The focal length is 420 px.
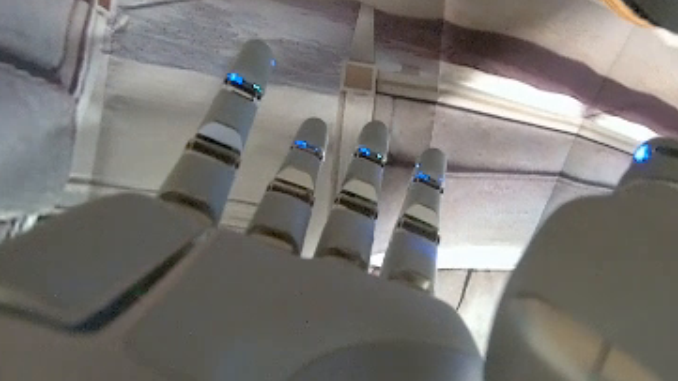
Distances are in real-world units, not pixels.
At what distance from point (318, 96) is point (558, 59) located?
23.2 cm

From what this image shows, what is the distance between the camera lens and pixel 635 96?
1.435ft

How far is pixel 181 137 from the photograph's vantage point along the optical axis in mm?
327

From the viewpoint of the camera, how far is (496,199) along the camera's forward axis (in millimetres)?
406

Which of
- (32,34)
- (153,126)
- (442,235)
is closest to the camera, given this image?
(32,34)

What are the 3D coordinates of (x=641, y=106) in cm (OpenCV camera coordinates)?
(36.3, -9.3, 44.6)

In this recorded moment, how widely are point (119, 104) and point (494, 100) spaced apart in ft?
0.973

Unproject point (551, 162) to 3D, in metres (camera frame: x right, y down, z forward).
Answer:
(0.239, -0.029, 0.436)

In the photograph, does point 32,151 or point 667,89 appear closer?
point 32,151

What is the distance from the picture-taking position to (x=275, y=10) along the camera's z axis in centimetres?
33.3

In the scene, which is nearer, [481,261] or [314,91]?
[314,91]

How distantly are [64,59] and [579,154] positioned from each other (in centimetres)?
49.2

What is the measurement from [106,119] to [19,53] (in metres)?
0.057

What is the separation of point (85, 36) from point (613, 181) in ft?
1.812

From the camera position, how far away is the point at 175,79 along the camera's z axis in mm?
325

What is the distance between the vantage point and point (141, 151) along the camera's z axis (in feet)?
1.061

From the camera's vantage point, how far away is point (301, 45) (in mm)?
335

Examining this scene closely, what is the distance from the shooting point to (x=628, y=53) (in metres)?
0.406

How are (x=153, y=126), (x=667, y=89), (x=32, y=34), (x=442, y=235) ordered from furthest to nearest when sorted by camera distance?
(x=667, y=89) → (x=442, y=235) → (x=153, y=126) → (x=32, y=34)

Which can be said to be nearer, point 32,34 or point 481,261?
point 32,34

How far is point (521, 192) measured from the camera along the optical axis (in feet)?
1.392

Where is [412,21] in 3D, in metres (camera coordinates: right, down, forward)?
(0.063, -0.133, 0.339)
